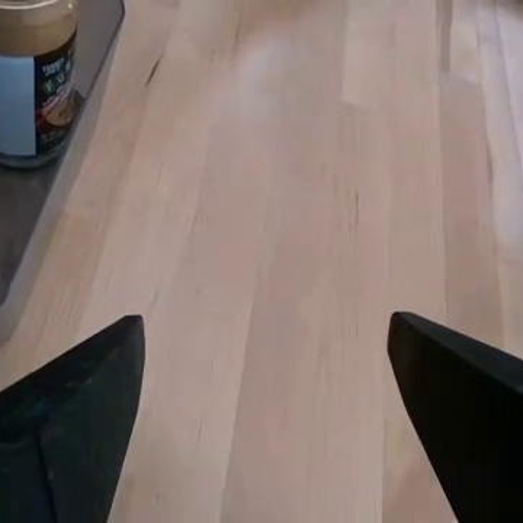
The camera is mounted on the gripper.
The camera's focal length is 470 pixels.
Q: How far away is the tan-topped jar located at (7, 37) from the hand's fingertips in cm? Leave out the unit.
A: 16.1
